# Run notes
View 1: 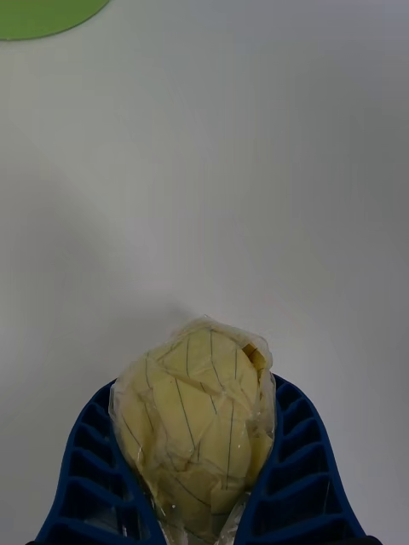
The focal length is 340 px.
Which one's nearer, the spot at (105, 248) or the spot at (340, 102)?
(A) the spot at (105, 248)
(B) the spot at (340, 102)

(A)

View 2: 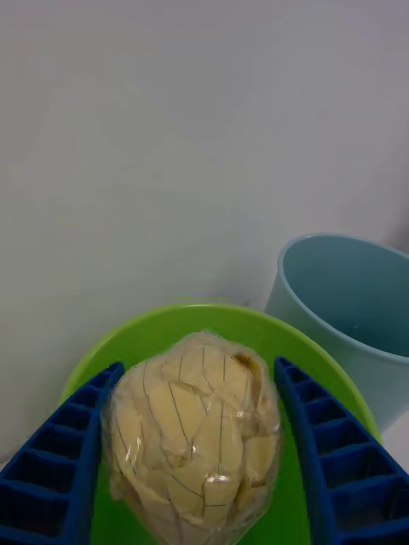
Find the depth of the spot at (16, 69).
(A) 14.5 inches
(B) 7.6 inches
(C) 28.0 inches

(B)

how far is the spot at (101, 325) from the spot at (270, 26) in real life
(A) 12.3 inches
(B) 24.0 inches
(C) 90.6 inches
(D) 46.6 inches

(A)

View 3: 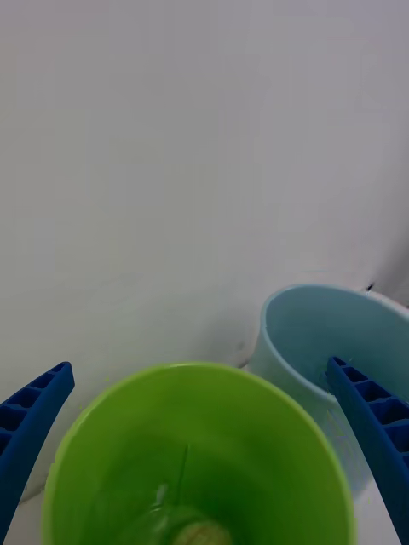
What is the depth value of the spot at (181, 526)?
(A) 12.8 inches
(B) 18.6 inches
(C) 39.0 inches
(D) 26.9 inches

(A)

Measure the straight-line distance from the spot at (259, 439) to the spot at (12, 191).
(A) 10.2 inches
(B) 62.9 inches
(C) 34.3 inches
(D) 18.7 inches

(A)

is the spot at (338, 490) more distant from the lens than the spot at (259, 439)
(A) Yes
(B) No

(B)

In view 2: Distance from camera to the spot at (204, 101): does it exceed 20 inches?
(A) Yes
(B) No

(B)

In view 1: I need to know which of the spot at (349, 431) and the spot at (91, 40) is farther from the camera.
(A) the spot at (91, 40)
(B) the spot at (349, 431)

(A)

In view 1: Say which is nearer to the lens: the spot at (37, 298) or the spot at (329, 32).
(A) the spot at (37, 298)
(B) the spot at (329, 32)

(A)

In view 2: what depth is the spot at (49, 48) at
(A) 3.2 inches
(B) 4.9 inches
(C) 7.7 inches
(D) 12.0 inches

(C)

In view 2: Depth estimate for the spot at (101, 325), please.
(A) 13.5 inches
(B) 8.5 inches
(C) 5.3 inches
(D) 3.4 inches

(A)

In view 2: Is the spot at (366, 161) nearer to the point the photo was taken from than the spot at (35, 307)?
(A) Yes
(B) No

(B)

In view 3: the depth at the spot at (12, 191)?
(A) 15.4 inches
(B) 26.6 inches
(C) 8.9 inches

(C)

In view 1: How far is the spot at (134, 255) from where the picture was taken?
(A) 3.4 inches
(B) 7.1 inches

(B)

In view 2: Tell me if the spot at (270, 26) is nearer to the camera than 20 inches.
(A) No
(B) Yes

(B)

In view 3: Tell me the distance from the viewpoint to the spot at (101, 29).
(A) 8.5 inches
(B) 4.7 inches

(A)

